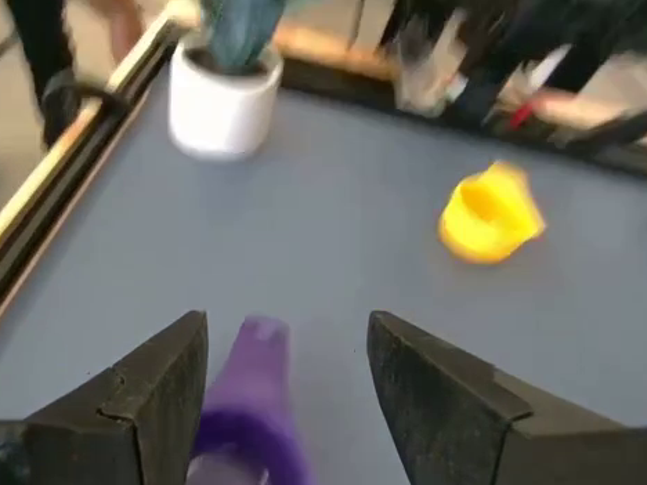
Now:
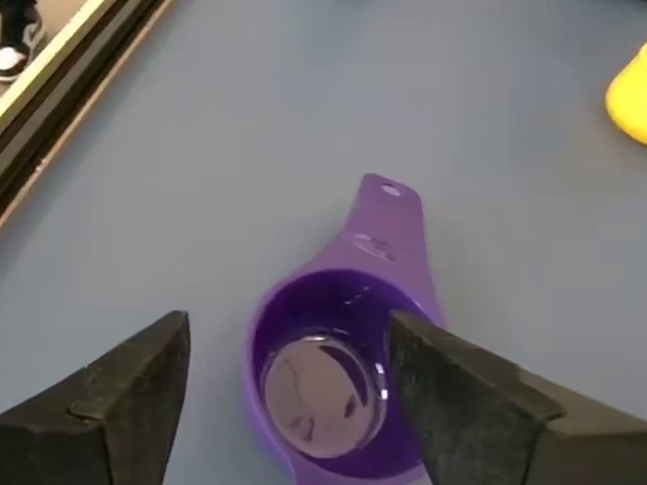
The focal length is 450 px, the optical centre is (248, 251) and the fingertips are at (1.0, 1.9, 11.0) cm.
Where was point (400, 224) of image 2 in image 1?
[266, 363]
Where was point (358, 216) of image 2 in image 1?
[234, 359]
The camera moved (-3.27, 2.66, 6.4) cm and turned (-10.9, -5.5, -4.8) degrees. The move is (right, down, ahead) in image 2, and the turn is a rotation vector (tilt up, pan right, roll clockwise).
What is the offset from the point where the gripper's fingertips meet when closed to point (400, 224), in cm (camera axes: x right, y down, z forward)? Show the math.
In image 1: (266, 363)
Lens distortion: small
Corrected for the turn = (266, 363) rotated by (10.9, 5.5, 4.8) degrees = (303, 279)
Disparity in x = 303 - 400 = -97 px
Pixels from centre = 303 - 248 = 55 px
Depth = (focal length · move right - pixels from centre · move ahead) / disparity = (450 · (-3.27) - 55 · 6.4) / (-97) = (-1471.5 - 352) / (-97) = -1823.5 / (-97) = 18.8 cm
Right of the camera = (x - centre x) · depth / focal length = (400 - 248) · 18.8 / 450 = 6.4 cm
Down from the camera = (y - centre y) · depth / focal length = (224 - 251) · 18.8 / 450 = -1.1 cm
Offset = (right, down, depth) - fingertips = (6.4, -1.1, 18.8) - (1.0, 1.9, 11.0) = (5.4, -3.0, 7.8) cm
Would the fingertips close on that exact spot? no
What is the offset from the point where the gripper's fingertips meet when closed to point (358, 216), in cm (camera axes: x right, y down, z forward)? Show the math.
In image 1: (234, 359)
Lens distortion: small
Corrected for the turn = (234, 359) rotated by (10.9, 5.5, 4.8) degrees = (272, 272)
Disparity in x = 272 - 358 = -86 px
Pixels from centre = 272 - 248 = 24 px
Depth = (focal length · move right - pixels from centre · move ahead) / disparity = (450 · (-3.27) - 24 · 6.4) / (-86) = (-1471.5 - 153.6) / (-86) = -1625.1 / (-86) = 18.9 cm
Right of the camera = (x - centre x) · depth / focal length = (358 - 248) · 18.9 / 450 = 4.6 cm
Down from the camera = (y - centre y) · depth / focal length = (216 - 251) · 18.9 / 450 = -1.5 cm
Offset = (right, down, depth) - fingertips = (4.6, -1.5, 18.9) - (1.0, 1.9, 11.0) = (3.6, -3.4, 7.9) cm
Would the fingertips close on that exact spot? no
